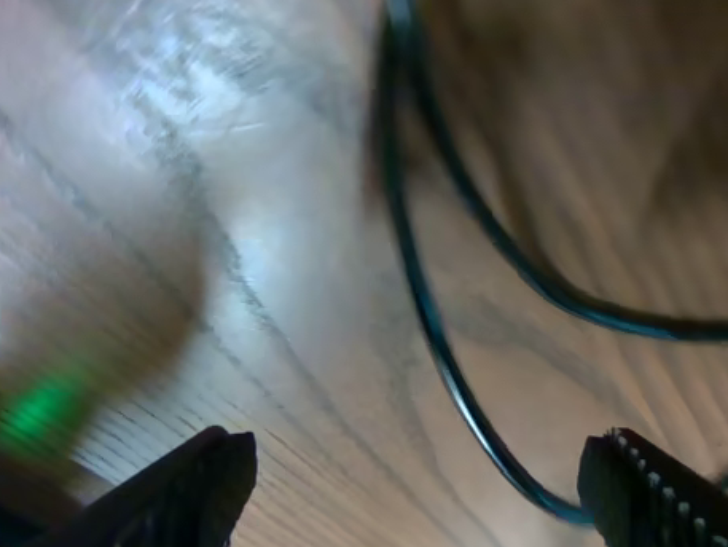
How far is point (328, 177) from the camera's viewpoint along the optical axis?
12.4 cm

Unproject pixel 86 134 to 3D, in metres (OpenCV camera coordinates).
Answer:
(-0.062, -0.031, 0.123)

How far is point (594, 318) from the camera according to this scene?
0.139 metres

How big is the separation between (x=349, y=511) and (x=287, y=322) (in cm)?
8.7

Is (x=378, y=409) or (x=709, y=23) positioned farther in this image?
(x=378, y=409)

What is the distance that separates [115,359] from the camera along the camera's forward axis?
15.9 cm

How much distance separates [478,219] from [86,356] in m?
0.120

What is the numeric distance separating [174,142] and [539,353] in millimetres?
111

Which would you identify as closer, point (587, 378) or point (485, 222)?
point (485, 222)

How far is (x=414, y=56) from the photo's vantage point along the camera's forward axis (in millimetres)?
108

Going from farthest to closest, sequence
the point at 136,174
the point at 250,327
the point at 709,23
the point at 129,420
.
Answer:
the point at 129,420
the point at 250,327
the point at 136,174
the point at 709,23

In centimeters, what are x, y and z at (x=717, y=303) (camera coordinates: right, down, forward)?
(9.8, 0.8, 13.3)

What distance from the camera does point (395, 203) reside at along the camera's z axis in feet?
0.414

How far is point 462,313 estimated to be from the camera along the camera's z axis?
0.142 m

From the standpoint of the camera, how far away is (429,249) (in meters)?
0.132

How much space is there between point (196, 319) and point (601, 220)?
0.365 feet

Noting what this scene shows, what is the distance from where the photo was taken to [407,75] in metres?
0.110

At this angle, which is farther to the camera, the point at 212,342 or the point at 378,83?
the point at 212,342

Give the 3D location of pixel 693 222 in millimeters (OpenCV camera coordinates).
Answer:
(83, -13, 121)

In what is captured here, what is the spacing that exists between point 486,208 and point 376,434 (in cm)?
8.6

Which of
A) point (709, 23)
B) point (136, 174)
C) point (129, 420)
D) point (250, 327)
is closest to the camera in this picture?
point (709, 23)

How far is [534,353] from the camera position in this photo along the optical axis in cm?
14.7

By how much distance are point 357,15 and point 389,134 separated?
25 mm
